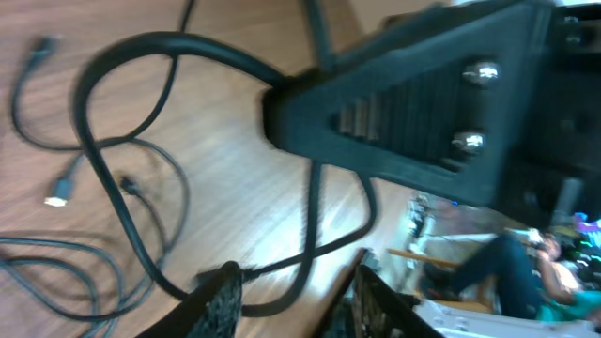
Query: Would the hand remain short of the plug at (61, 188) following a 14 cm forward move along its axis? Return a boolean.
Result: True
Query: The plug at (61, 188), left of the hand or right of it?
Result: Left.
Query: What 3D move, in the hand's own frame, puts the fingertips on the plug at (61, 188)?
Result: 24.2 cm to the left / 7.9 cm down / 19.4 cm forward.
